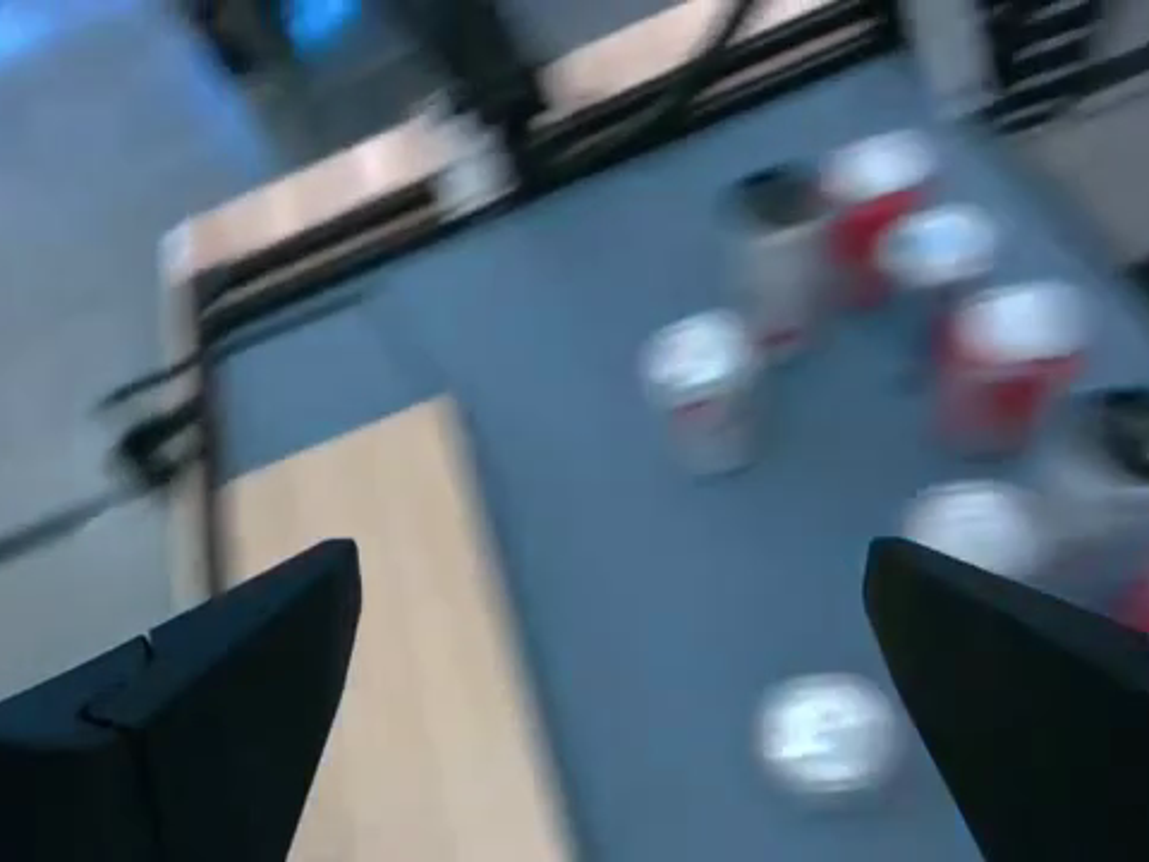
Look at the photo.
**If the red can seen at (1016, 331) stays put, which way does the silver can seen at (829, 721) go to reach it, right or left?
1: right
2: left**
1

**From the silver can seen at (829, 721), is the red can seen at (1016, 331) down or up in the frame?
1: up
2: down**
1

